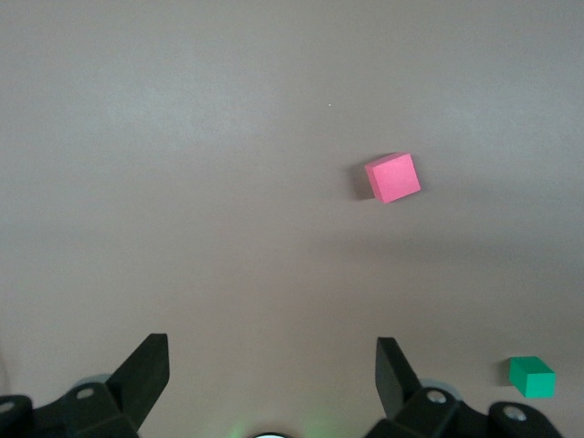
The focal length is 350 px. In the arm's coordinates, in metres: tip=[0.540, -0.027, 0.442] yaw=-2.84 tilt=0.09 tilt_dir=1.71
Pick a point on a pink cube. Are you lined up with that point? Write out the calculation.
Pink cube: at (392, 175)
Spot straight below the gripper: (292, 212)
Offset right in the image ≈ 0.153 m
Offset up in the image ≈ 0.062 m
Image right, in the arm's axes = (cos(yaw), sin(yaw)) = (cos(-2.84), sin(-2.84)) = (-0.955, -0.297)
Image up, in the arm's axes = (-sin(yaw), cos(yaw)) = (0.297, -0.955)
Move = offset right × image right + offset up × image up = 0.153 × (-0.955, -0.297) + 0.062 × (0.297, -0.955) = (-0.128, -0.105) m
Goal = tip + move = (0.540, -0.027) + (-0.128, -0.105) = (0.412, -0.132) m
Distance to move = √((-0.128)² + (-0.105)²) = 0.166 m
Lined up (within 0.02 m)? 0.166 ≥ 0.02, so no
